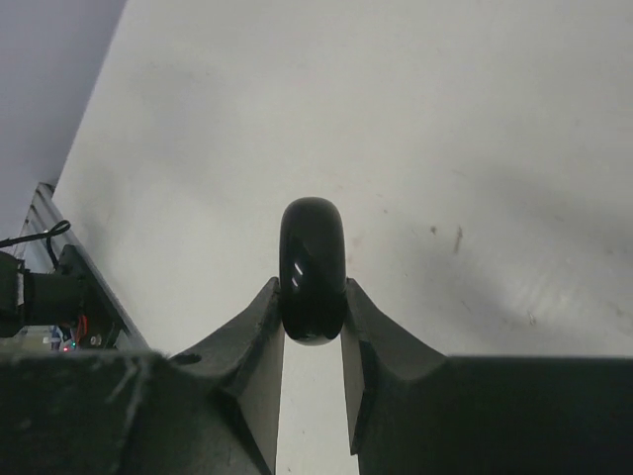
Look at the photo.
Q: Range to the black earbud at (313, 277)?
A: 12.0 centimetres
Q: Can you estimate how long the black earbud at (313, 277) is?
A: 4.8 centimetres
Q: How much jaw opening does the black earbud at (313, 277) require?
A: 2.1 centimetres
